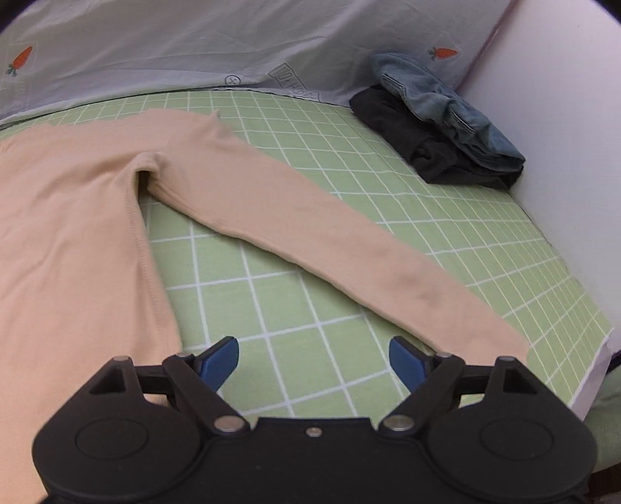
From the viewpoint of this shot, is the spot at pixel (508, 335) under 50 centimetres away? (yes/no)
yes
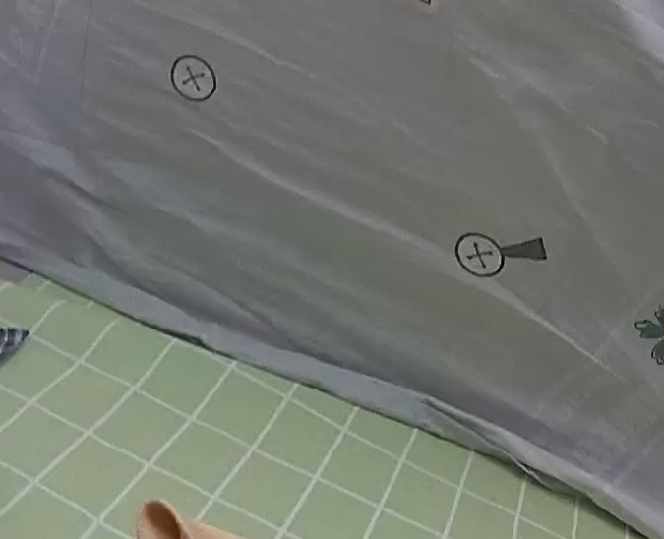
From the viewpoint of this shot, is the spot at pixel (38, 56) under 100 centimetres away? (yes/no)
yes
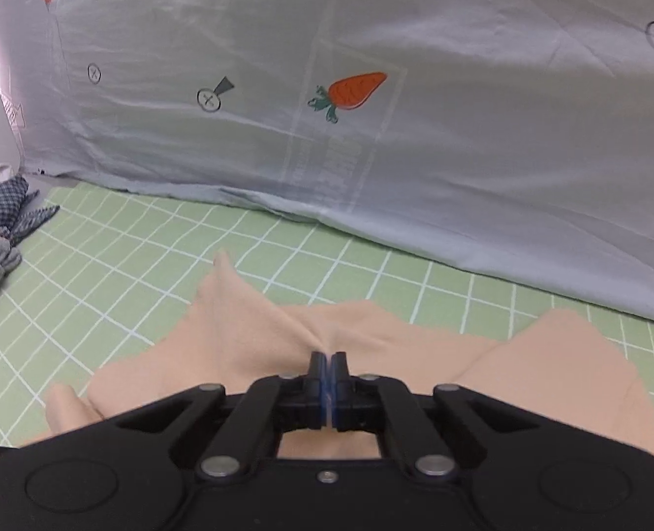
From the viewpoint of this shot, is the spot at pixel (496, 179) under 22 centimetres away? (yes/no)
no
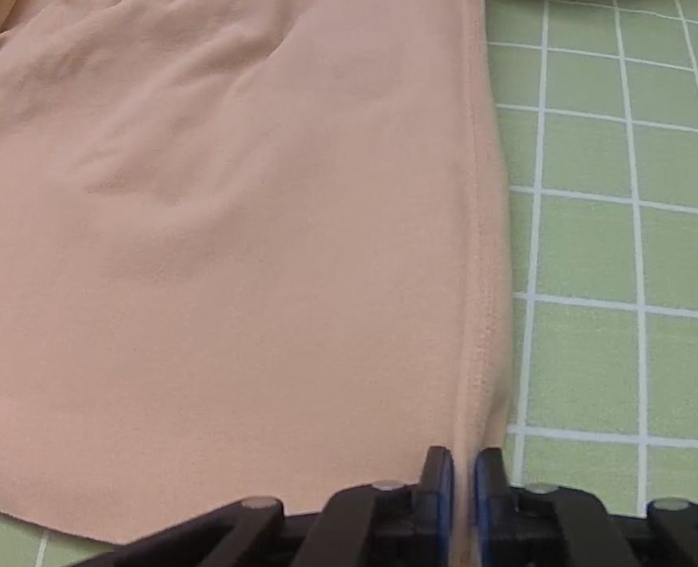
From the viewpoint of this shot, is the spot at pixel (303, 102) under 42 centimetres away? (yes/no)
yes
